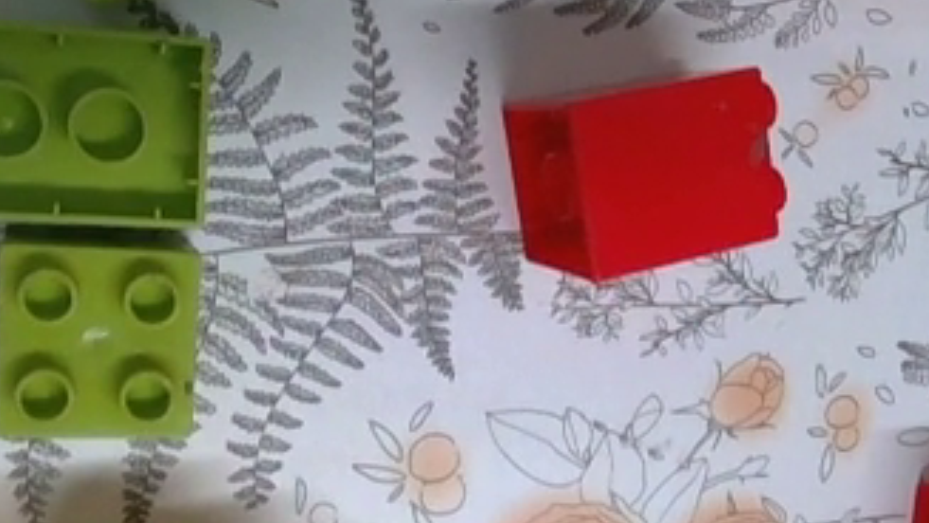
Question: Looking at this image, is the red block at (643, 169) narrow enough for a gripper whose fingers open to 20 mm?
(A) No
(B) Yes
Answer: (A)

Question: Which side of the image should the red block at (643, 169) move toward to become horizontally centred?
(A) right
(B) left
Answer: (B)

